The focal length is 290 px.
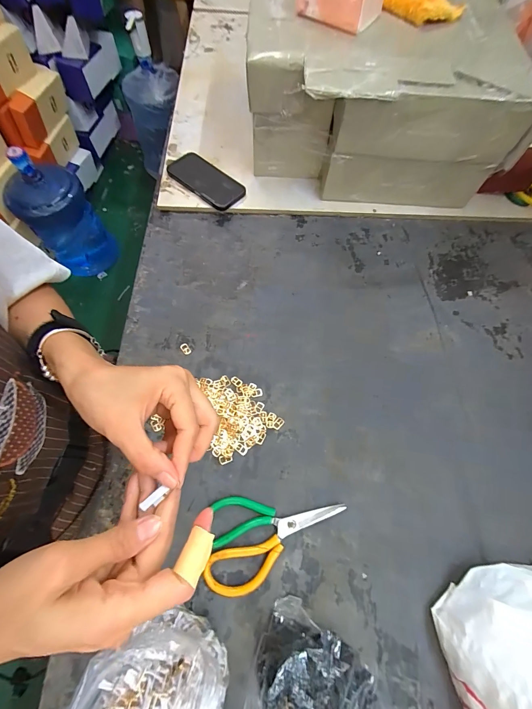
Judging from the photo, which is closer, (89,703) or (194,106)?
(89,703)

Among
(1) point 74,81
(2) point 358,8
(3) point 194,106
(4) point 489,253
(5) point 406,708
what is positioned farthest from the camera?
(1) point 74,81

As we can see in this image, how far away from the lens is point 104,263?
137.3cm

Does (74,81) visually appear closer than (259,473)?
No

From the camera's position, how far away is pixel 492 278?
22.20 inches

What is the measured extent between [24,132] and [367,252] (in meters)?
1.39

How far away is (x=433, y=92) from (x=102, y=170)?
5.959 feet

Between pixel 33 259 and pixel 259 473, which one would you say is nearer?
pixel 33 259

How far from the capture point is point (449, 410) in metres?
0.47

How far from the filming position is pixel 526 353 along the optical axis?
512 mm

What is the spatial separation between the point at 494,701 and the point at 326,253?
0.64 metres

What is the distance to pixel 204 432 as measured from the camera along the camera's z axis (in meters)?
0.23

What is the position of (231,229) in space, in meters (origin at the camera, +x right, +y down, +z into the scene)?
(-0.070, -0.254, 0.597)

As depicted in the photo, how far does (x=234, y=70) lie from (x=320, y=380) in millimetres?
935

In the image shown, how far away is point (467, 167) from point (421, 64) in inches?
7.51

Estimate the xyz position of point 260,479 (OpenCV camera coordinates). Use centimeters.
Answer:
(-0.7, 17.9, 42.0)

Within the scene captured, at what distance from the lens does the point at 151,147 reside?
5.096 feet

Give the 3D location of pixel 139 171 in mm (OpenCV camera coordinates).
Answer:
(-708, -1024, 1644)

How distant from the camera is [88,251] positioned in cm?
133.5

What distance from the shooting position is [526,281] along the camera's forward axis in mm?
559

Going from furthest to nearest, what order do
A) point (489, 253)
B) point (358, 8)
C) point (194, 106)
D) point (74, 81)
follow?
point (74, 81) > point (194, 106) > point (489, 253) > point (358, 8)

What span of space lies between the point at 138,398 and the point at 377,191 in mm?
608

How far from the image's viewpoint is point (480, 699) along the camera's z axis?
0.31 meters
